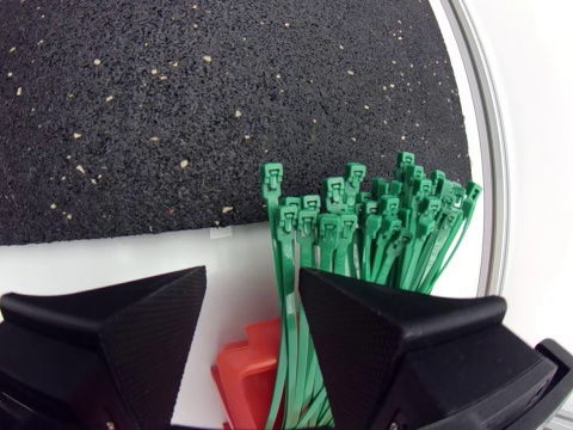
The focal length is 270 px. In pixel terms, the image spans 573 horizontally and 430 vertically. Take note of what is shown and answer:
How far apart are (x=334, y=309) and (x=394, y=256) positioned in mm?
60

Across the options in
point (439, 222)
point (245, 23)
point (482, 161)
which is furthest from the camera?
point (482, 161)

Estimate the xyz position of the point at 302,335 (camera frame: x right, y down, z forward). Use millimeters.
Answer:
(9, 58, 123)

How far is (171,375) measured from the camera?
0.075 meters

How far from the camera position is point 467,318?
4.7 centimetres

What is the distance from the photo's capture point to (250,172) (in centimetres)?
16.8

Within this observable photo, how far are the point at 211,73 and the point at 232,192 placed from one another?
0.079 meters

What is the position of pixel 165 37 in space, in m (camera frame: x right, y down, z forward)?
(-0.076, -0.115, 0.136)

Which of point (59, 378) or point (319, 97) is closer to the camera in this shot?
point (59, 378)

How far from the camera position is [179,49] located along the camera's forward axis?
0.463 ft

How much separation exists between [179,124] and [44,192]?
9.6cm

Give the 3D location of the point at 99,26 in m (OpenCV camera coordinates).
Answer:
(-0.120, -0.124, 0.114)

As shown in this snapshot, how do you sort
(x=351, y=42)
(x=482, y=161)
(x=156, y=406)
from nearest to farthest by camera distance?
(x=156, y=406) → (x=351, y=42) → (x=482, y=161)

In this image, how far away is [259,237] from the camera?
18.5cm

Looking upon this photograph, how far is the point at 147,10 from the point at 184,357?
0.206 meters

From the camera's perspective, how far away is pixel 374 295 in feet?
0.230

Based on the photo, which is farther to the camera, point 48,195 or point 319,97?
point 319,97

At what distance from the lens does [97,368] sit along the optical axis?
3.6cm

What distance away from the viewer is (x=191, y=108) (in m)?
0.149

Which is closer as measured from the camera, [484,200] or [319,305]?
[319,305]

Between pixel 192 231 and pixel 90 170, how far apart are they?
2.97 inches

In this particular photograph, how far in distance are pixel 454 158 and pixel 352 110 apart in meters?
0.161

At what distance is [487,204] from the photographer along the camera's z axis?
13.44 inches
